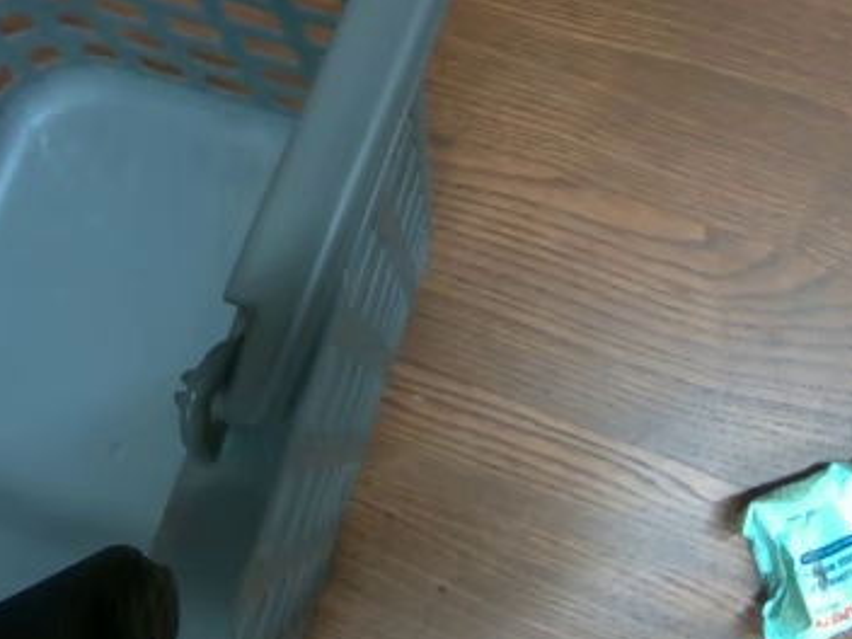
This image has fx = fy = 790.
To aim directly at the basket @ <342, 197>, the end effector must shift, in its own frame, up.
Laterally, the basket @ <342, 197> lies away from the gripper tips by 3.9 cm to the left.
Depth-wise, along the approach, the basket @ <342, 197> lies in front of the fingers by 8.5 cm.
